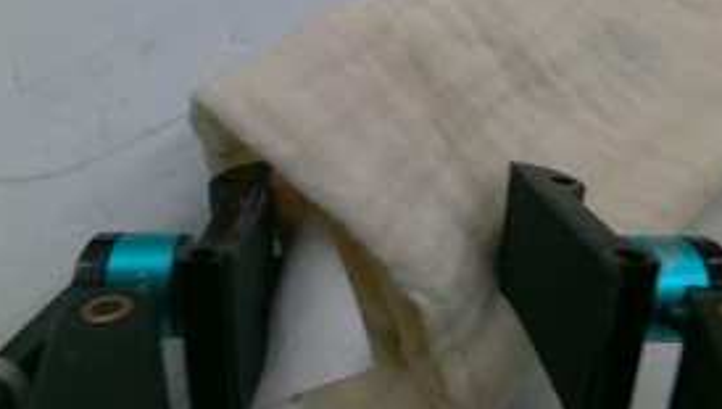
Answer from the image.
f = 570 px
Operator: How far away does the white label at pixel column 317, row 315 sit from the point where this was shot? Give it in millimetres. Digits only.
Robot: 81
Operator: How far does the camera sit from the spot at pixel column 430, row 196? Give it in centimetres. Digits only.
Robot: 8.8
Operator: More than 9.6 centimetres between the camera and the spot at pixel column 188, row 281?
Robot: No.
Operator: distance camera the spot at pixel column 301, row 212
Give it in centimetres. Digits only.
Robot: 8.8
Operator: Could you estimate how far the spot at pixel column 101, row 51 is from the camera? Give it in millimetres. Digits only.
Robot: 128
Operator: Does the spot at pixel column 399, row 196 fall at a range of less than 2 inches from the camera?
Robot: No.
